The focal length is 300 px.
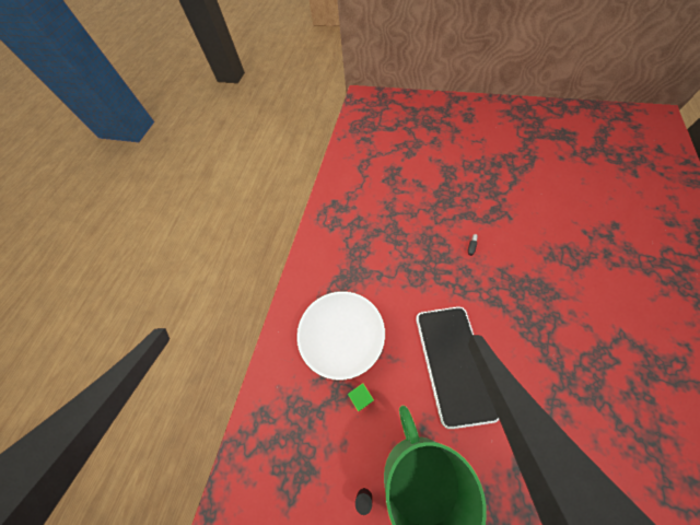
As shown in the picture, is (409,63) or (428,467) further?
(409,63)

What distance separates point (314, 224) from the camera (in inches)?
21.29

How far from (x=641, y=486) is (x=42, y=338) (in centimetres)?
173.7

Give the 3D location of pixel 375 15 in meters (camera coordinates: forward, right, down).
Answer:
(0.586, 0.051, -0.485)

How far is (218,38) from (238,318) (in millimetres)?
1541

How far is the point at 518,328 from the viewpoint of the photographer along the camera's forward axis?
1.405 ft

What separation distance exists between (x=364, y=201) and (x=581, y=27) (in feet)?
1.620

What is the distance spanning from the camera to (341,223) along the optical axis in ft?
1.762

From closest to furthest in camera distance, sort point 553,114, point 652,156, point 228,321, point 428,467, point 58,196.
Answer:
point 428,467 → point 652,156 → point 553,114 → point 228,321 → point 58,196

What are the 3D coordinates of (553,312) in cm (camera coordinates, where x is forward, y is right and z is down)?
(43.5, 29.8, 7.3)

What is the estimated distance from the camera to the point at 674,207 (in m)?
0.499

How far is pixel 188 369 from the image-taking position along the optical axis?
106.1 centimetres

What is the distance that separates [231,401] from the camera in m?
1.000

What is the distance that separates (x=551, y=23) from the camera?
21.14 inches

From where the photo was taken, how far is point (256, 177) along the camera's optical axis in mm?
1464

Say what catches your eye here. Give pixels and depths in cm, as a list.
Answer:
- bowl (340,335): 44.0 cm
- cube (360,397): 38.1 cm
- plug (473,245): 48.2 cm
- cap (363,501): 32.8 cm
- phone (454,369): 40.3 cm
- mug (430,482): 35.1 cm

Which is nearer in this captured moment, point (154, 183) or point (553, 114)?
point (553, 114)

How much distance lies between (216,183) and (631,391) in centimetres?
159.1
